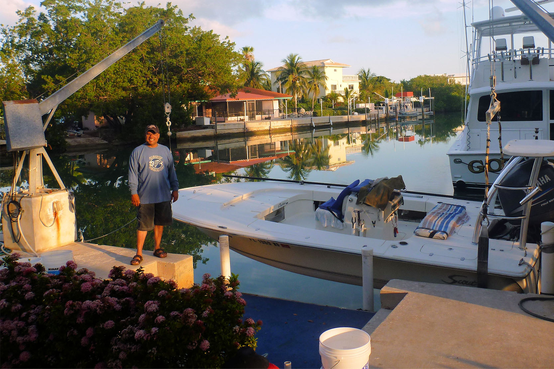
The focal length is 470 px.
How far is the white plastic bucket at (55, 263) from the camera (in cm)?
478.1
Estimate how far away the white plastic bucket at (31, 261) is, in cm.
488.7
